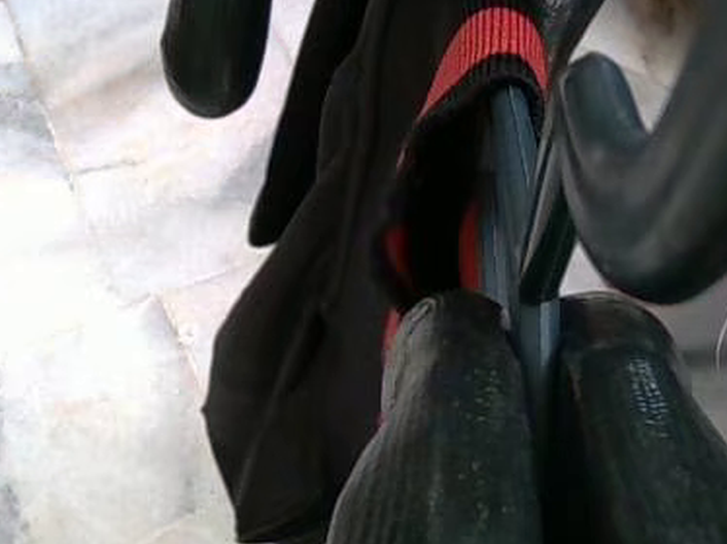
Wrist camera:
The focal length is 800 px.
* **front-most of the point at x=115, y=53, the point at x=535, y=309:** point at x=535, y=309
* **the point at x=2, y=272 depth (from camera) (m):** 0.92
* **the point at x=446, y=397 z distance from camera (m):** 0.06
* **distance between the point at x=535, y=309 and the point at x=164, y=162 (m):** 0.97
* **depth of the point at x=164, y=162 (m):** 1.00
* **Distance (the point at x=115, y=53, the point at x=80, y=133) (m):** 0.13
